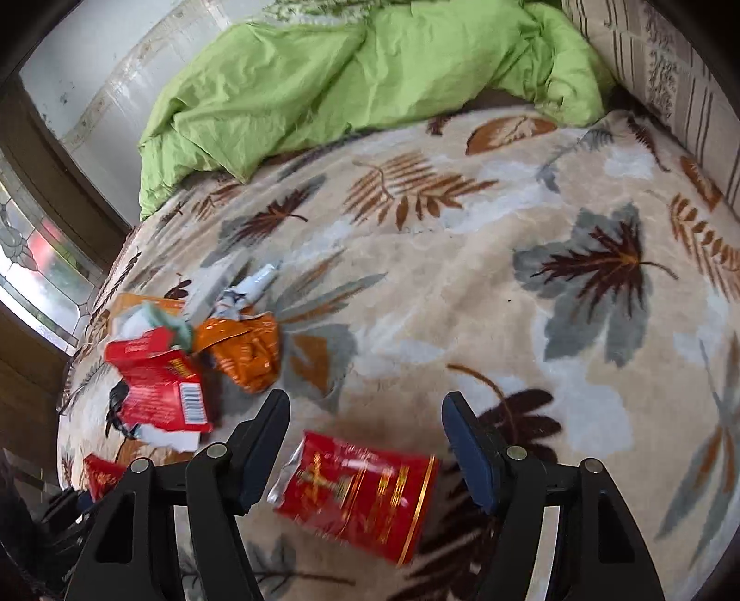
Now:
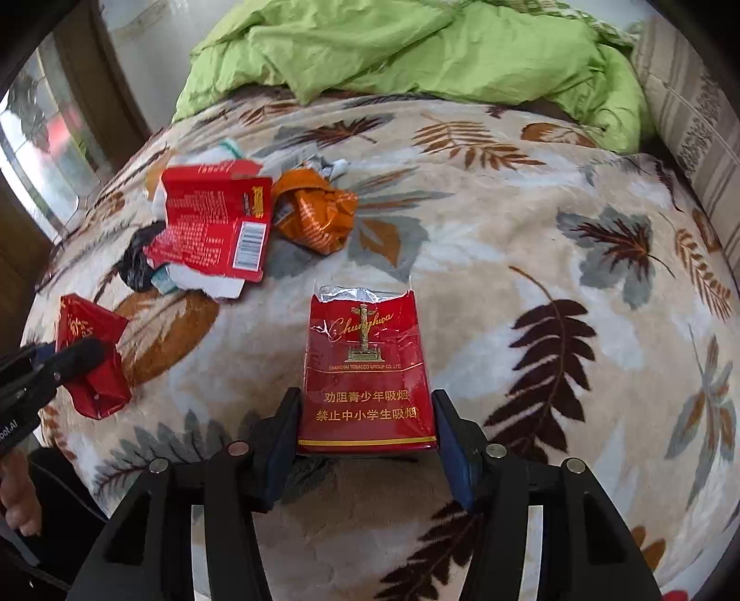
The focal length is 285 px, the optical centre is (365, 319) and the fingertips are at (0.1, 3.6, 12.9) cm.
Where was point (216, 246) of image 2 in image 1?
[169, 404]
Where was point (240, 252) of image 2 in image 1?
[187, 410]
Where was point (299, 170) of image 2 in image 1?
[208, 322]
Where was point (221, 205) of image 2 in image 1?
[157, 373]
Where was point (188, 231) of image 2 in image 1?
[146, 392]
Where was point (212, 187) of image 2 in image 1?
[143, 363]
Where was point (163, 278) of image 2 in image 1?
[140, 435]
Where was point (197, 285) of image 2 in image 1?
[165, 442]
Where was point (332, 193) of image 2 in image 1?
[248, 333]
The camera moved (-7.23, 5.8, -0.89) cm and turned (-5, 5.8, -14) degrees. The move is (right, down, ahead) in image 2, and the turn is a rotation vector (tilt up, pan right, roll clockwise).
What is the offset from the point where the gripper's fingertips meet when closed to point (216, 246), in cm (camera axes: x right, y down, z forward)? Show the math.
Same point in image 1: (169, 404)
Lens distortion: too large to triangulate
Depth ≈ 16.2 cm
Right of the camera ≈ -9.6 cm
Down from the camera ≈ -4.7 cm
Offset = (right, down, depth) − fingertips = (-9.6, -4.7, 16.2) − (0.1, 3.6, 12.9) = (-9.7, -8.3, 3.3) cm
Is that point where the fingertips would close? no
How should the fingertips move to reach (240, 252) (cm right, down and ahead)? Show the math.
Same point in image 1: (187, 410)
Lens distortion: too large to triangulate
Depth ≈ 16.4 cm
Right of the camera ≈ -7.8 cm
Down from the camera ≈ -4.2 cm
Offset = (right, down, depth) − fingertips = (-7.8, -4.2, 16.4) − (0.1, 3.6, 12.9) = (-7.9, -7.8, 3.5) cm
Is that point where the fingertips would close? no
